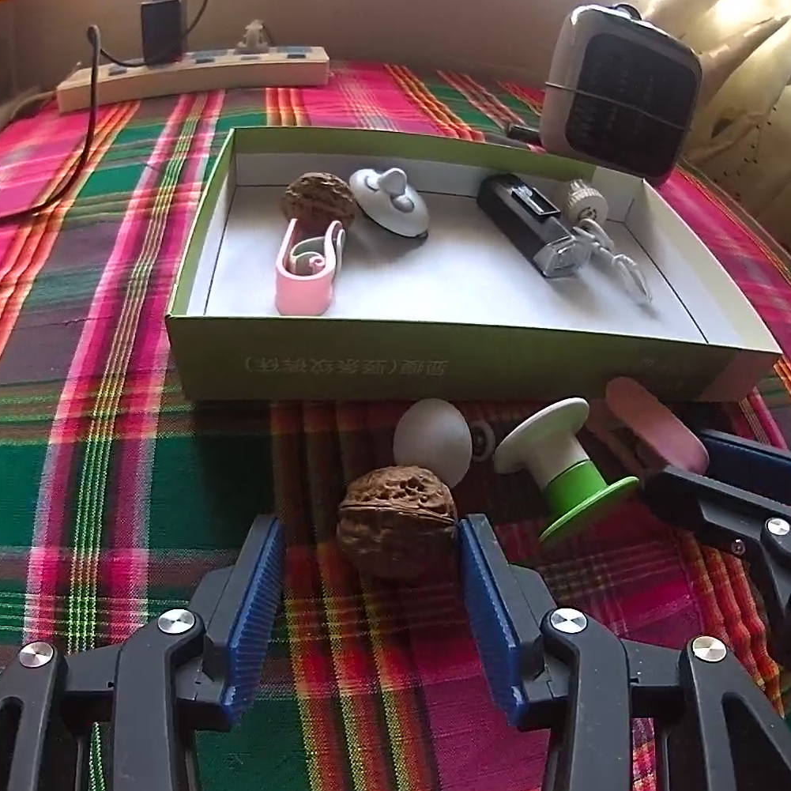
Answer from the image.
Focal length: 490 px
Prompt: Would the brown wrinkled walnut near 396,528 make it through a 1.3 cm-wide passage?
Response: No.

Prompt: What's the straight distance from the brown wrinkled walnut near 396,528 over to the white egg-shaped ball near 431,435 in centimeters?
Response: 2.8 cm.

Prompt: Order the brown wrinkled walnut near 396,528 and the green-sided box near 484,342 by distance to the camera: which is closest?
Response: The brown wrinkled walnut.

